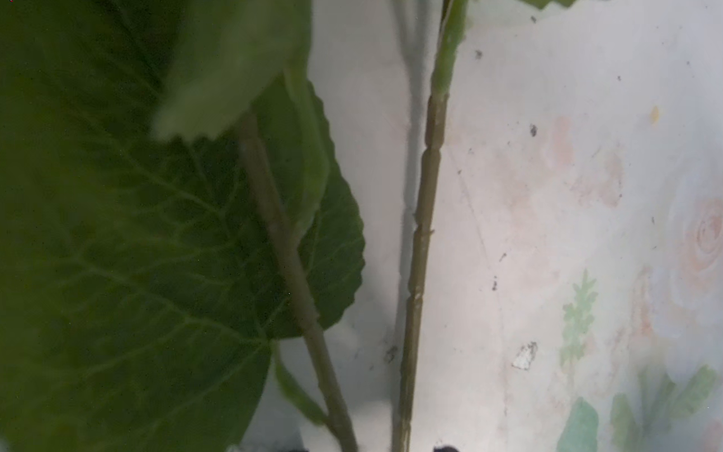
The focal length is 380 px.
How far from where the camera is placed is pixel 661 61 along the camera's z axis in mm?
142

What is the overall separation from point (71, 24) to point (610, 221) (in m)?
0.165

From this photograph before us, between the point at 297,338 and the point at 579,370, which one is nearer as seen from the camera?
the point at 297,338

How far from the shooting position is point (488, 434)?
125mm

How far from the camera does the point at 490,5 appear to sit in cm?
9.9

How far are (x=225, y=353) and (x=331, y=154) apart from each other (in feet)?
0.150

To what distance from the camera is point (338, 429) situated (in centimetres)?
9.6

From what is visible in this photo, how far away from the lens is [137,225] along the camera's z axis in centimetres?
6.9

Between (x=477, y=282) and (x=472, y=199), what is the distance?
0.024m

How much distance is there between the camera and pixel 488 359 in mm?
119

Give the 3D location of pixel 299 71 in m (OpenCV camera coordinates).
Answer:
(-0.013, -0.030, 0.079)

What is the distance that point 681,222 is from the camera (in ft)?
0.557

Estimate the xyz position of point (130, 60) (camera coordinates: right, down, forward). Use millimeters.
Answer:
(-40, -27, 67)

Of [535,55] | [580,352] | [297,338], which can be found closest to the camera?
[297,338]

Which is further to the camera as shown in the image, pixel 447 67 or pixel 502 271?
pixel 502 271

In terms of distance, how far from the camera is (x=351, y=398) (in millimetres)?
96

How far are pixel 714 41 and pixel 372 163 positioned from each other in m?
0.174
